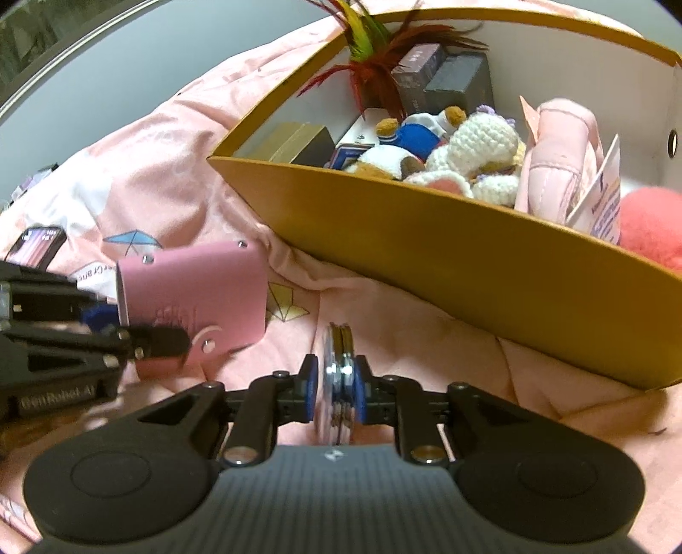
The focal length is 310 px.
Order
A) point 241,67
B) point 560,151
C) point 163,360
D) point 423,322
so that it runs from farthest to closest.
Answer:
point 241,67 → point 423,322 → point 163,360 → point 560,151

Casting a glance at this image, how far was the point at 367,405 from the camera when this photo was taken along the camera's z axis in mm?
90

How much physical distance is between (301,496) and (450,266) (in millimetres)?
118

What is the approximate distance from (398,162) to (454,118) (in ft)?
0.20

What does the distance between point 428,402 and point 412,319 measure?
0.364ft

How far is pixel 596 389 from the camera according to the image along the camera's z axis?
12.7 centimetres

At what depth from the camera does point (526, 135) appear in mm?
224

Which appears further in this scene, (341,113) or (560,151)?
(341,113)

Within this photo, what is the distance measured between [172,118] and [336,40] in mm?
164

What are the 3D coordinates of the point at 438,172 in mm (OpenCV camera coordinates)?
(55, -61, 157)

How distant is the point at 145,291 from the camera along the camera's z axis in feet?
0.48

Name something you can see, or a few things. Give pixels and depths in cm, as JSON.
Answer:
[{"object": "round disc", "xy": [338, 366], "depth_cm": 11.5}]

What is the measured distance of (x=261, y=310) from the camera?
21.0 cm

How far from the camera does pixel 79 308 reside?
5.20 inches

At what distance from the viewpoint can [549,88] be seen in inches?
7.32

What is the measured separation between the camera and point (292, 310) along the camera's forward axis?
0.24 metres

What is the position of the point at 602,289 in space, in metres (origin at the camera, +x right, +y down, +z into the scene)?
(0.091, 0.001, 0.080)

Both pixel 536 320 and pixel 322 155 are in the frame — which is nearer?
pixel 536 320
